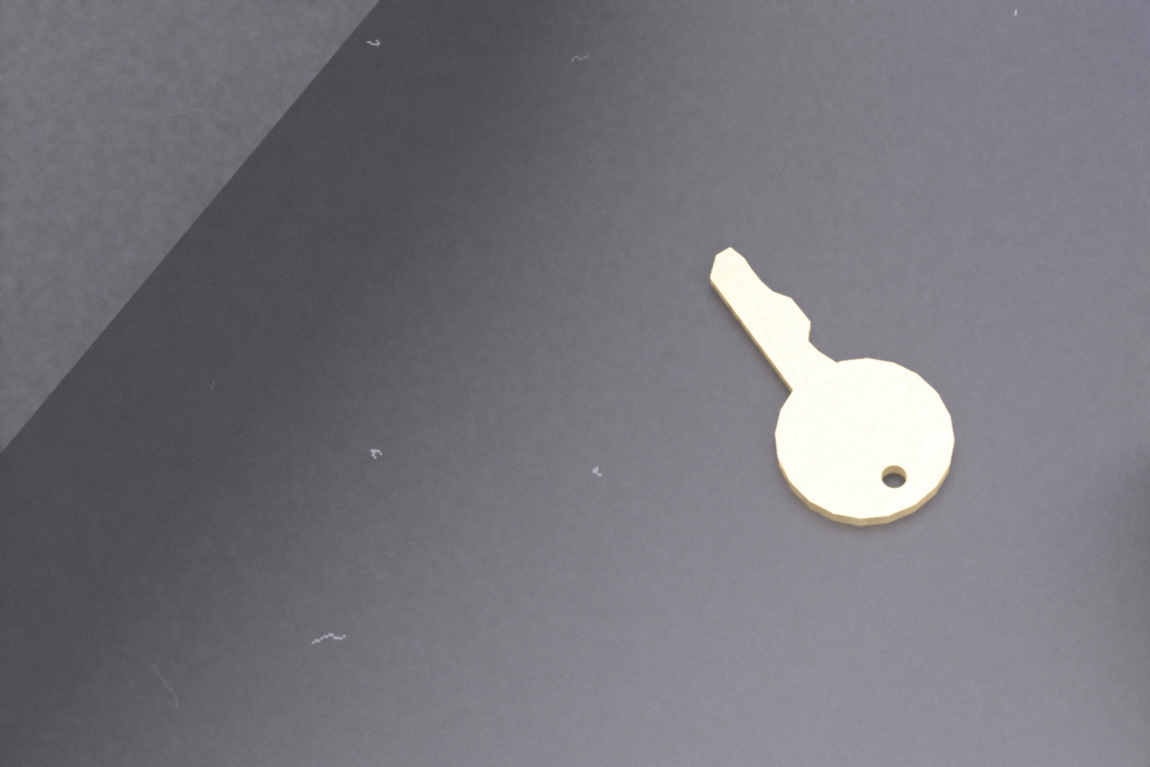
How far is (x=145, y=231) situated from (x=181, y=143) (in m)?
0.016

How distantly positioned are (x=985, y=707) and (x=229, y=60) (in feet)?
0.525

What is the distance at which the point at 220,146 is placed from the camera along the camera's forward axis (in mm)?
331

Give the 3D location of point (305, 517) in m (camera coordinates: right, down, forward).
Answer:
(-0.043, 0.021, 0.307)

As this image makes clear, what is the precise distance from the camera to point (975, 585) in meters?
0.287

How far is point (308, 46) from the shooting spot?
13.37 inches

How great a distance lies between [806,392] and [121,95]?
0.383ft

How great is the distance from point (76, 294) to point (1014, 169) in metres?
0.155

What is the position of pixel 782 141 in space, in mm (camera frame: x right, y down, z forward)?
(35, -41, 327)

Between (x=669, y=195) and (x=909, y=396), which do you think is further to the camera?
(x=669, y=195)

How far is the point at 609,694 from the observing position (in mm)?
287

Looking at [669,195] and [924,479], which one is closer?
[924,479]

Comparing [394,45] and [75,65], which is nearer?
[75,65]

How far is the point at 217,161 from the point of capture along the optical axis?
1.092ft

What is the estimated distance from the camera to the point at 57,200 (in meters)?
0.301

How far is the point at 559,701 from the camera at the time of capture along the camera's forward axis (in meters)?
0.287

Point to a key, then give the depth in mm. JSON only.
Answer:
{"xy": [841, 412], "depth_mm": 299}

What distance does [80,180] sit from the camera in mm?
303
